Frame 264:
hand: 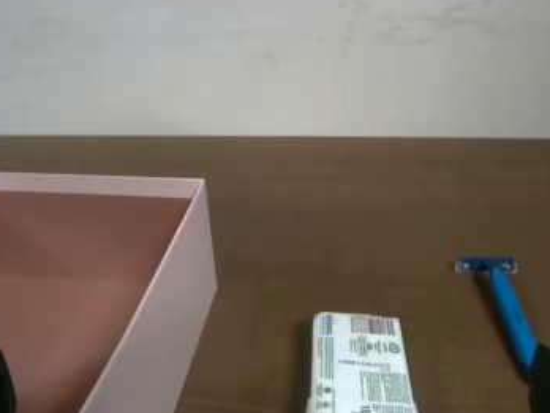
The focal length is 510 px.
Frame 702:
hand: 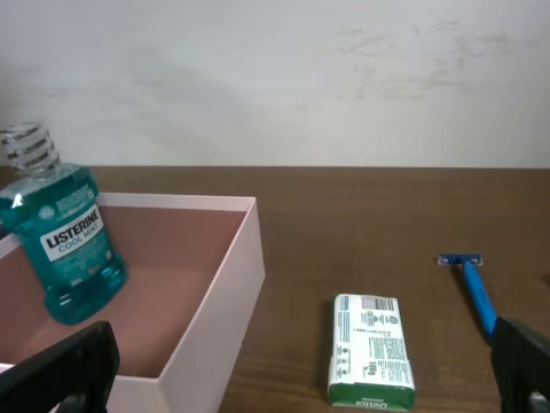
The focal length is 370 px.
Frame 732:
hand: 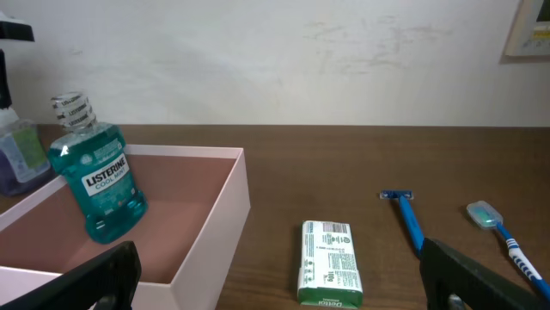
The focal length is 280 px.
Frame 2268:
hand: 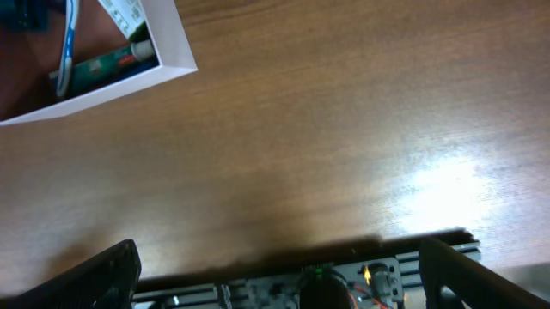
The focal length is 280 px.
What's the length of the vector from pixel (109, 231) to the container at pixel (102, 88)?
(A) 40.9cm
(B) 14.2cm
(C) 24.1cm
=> C
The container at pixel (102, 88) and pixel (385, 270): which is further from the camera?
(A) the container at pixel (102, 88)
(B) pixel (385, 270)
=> B
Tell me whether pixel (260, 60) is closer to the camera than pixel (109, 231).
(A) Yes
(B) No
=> A
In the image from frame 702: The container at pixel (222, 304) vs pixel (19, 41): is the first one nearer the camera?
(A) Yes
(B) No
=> A
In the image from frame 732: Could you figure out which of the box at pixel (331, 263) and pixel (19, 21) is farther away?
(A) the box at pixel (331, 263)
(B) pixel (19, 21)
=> B
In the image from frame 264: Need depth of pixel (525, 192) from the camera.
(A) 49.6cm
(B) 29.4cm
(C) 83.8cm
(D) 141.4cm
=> A
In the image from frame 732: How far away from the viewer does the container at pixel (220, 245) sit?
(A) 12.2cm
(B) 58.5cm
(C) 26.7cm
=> C
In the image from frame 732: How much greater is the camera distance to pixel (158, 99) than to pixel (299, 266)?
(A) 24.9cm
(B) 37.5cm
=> B
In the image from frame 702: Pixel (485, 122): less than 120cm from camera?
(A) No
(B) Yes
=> B
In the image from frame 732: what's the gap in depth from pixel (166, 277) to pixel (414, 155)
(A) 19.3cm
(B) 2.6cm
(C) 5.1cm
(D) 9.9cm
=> A
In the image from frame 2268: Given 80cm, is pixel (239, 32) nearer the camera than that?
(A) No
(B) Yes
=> B
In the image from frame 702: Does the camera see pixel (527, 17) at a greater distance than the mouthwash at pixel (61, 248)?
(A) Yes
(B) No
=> A
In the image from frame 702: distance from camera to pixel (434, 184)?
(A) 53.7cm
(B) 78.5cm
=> A
